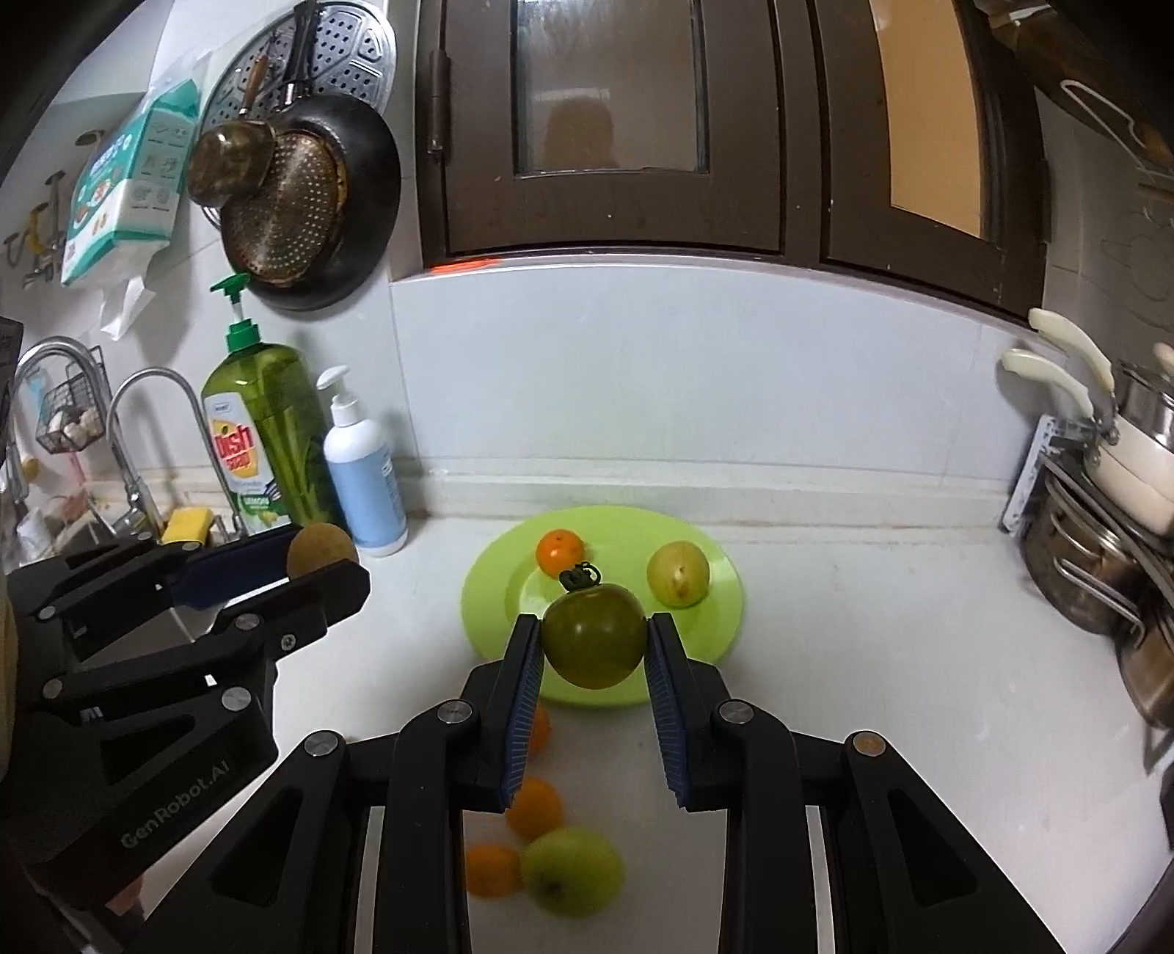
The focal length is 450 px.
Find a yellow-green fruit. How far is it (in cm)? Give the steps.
Pixel: (679, 568)
Edge pixels: (669, 544), (689, 606)
Size in the image = sqrt((689 - 669)^2 + (606 - 544)^2) = 65 px
Actual size: about 4.9 cm
Distance from the camera = focal length * actual size / size in the image = 450 * 4.9 / 65 = 33.9 cm
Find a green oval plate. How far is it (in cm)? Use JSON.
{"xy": [507, 584], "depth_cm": 36.6}
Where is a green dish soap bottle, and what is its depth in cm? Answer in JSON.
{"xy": [266, 422], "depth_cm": 30.8}
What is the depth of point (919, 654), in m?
0.286
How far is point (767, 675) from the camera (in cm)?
29.3
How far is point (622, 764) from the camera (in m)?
0.244
